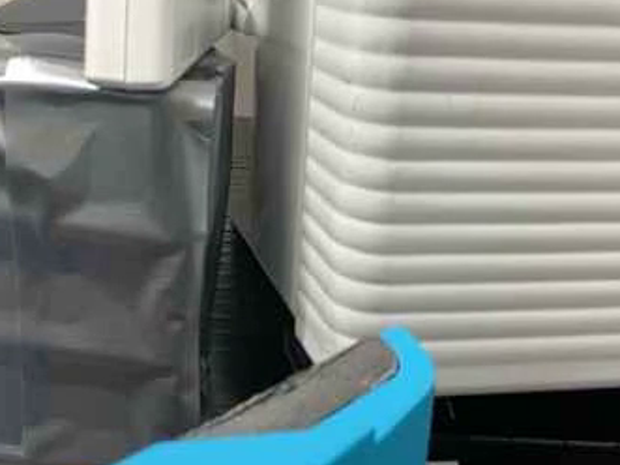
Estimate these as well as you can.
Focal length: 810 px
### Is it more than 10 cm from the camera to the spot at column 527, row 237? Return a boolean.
True

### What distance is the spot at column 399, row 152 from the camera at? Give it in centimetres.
The estimated depth of the spot at column 399, row 152 from the camera is 18.3 cm.

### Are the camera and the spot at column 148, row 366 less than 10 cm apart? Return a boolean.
False

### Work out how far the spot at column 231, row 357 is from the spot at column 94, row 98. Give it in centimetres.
The spot at column 231, row 357 and the spot at column 94, row 98 are 12.4 cm apart.

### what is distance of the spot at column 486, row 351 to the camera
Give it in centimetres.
Seen from the camera, the spot at column 486, row 351 lies at a depth of 20.1 cm.

